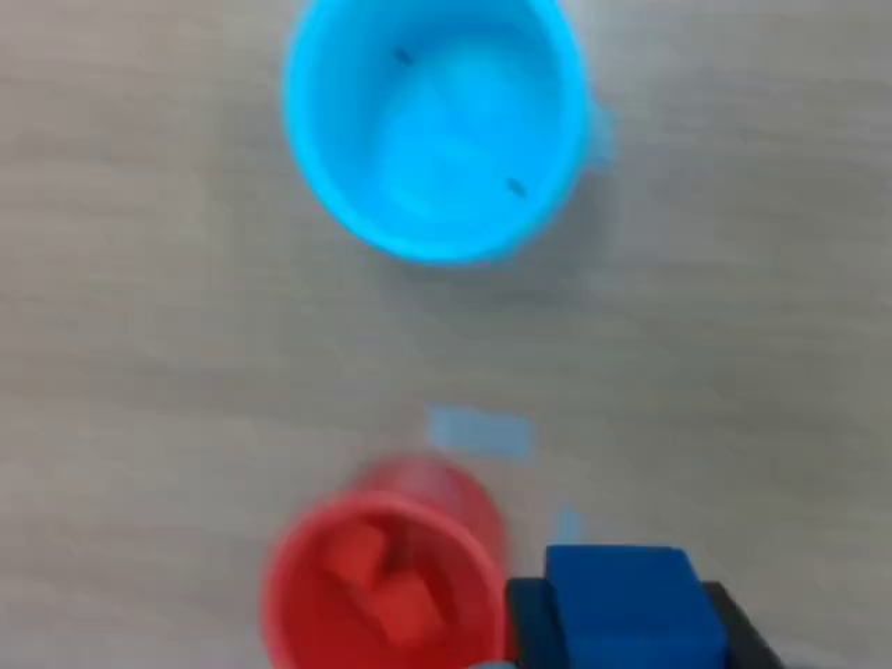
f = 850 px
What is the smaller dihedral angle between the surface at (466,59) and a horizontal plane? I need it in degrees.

6

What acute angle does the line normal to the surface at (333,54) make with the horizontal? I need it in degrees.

8

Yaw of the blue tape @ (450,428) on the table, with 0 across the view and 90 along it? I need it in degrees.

5

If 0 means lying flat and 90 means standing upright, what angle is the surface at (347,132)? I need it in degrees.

84

